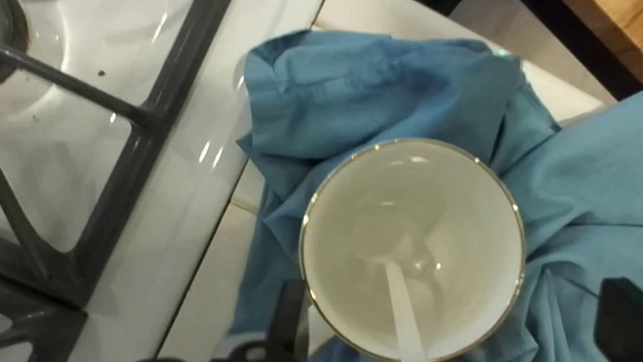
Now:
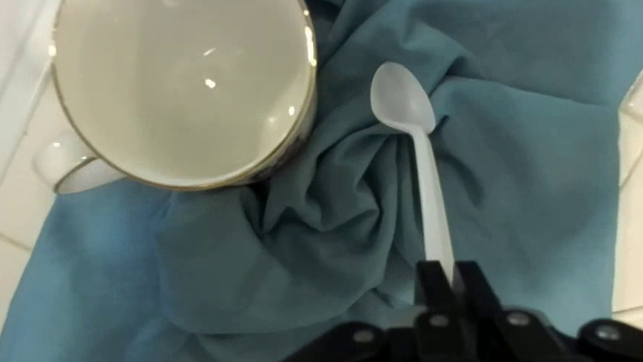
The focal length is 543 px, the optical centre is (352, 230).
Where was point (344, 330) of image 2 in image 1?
on the gripper
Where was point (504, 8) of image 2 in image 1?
[617, 156]
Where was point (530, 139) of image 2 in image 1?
out of view
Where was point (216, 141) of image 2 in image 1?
[439, 314]
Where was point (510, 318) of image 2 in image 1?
on the gripper
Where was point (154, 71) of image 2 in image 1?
[378, 255]
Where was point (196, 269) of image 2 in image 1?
out of view
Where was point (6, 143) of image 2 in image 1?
[162, 300]
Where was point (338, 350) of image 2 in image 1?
on the gripper
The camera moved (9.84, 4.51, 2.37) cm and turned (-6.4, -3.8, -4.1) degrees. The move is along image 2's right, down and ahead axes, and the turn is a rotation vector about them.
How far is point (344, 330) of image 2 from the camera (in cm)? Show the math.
In image 1: it moves with the camera, so can't triangulate
Depth ≈ 12.1 cm
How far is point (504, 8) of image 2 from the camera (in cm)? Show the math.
In image 1: (617, 156)
Lens distortion: small
With the camera's turn undone = (617, 156) rotated by (6.4, 3.8, 4.1) degrees = (676, 111)
Parallax in x = 676 - 504 = 172 px
Pixels from centre = 676 - 352 = 324 px
Depth = (focal length * move right - pixels from centre * move ahead) / parallax = (543 * 9.84 - 324 * 2.37) / 172 = (5343.12 - 767.88) / 172 = 4575.24 / 172 = 26.6 cm
